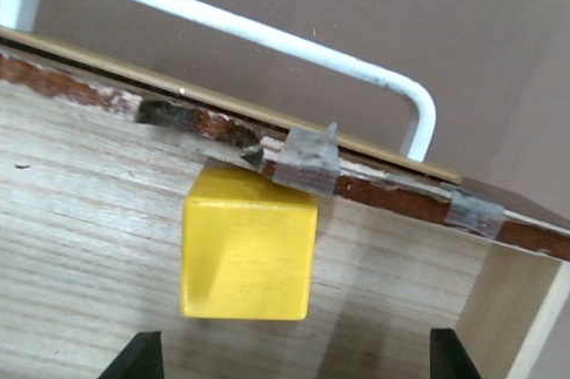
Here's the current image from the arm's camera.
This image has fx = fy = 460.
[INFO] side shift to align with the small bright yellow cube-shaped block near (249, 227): left 1.7 centimetres
